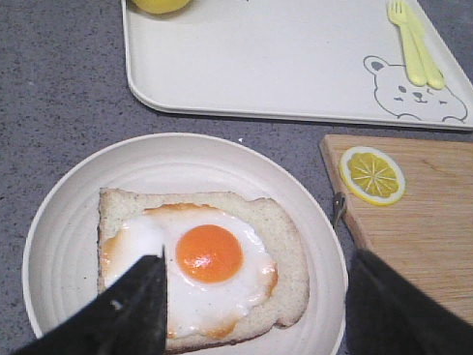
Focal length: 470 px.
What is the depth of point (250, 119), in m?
0.414
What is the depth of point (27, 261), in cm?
25.7
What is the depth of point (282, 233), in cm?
32.9
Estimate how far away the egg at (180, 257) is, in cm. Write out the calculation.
True span ≈ 9.1 cm
Edges: (132, 217), (248, 313)
Apparent span = √((248 − 132)² + (313 − 217)²) = 151 px
Depth = focal length × true span / apparent span = 470 × 9.1 / 151 = 28.3 cm
